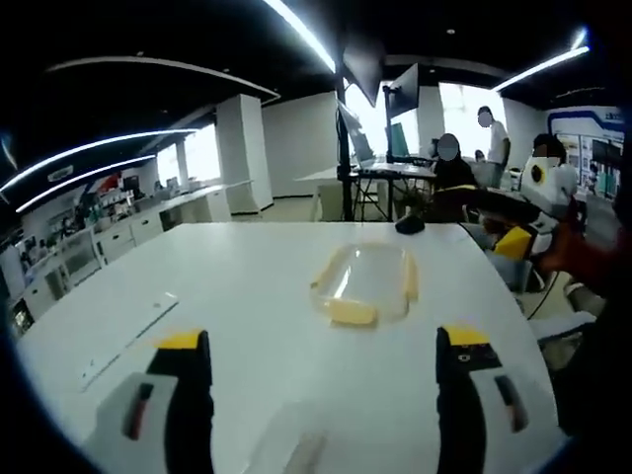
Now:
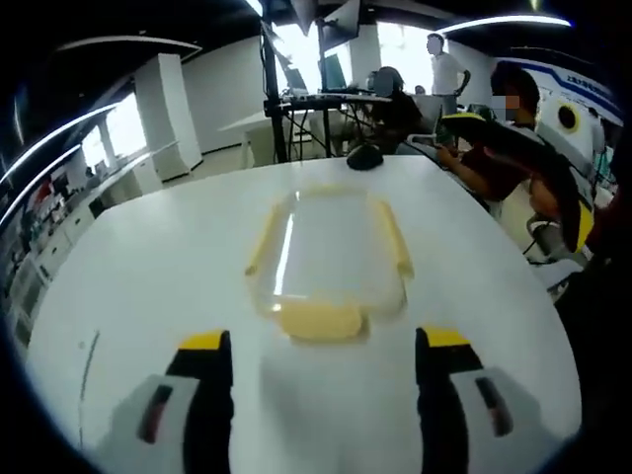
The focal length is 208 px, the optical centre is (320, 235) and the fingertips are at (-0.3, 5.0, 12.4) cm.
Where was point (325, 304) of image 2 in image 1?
[355, 304]
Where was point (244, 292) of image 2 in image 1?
[308, 296]
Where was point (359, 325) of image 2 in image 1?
[372, 318]
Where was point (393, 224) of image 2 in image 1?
[413, 271]
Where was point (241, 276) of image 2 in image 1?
[307, 288]
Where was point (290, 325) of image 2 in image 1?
[332, 312]
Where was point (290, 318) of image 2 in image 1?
[332, 308]
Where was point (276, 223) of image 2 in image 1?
[336, 261]
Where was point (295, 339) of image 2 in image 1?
[333, 322]
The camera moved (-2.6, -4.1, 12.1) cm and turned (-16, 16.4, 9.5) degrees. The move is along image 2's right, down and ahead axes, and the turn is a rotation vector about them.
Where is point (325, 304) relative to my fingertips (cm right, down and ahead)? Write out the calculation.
In image 1: (355, 304)
Lens distortion: small
Corrected for the turn = (355, 304) rotated by (16, -16.4, -9.5) degrees = (300, 242)
Disparity in y = 242 − 304 = -62 px
Pixels from centre = 242 − 235 = 7 px
Depth = (focal length × move down − pixels from centre × move ahead) / disparity = (208 × (-4.1) − 7 × 12.1) / (-62) = (-852.8 − 84.7) / (-62) = -937.5 / (-62) = 15.1 cm
Right of the camera ≈ 0.4 cm
Down from the camera ≈ 5.2 cm
Offset = (right, down, depth) − fingertips = (0.4, 5.2, 15.1) − (-0.3, 5.0, 12.4) = (0.7, 0.2, 2.7) cm
Between the fingers? no
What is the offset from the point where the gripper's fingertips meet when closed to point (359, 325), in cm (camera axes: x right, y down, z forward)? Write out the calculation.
In image 1: (372, 318)
Lens distortion: small
Corrected for the turn = (372, 318) rotated by (16, -16.4, -9.5) degrees = (317, 250)
Disparity in y = 250 − 325 = -75 px
Pixels from centre = 250 − 235 = 15 px
Depth = (focal length × move down − pixels from centre × move ahead) / disparity = (208 × (-4.1) − 15 × 12.1) / (-75) = (-852.8 − 181.5) / (-75) = -1034.3 / (-75) = 13.8 cm
Right of the camera ≈ 2.9 cm
Down from the camera ≈ 6.5 cm
Offset = (right, down, depth) − fingertips = (2.9, 6.5, 13.8) − (-0.3, 5.0, 12.4) = (3.2, 1.5, 1.4) cm
Between the fingers? maybe
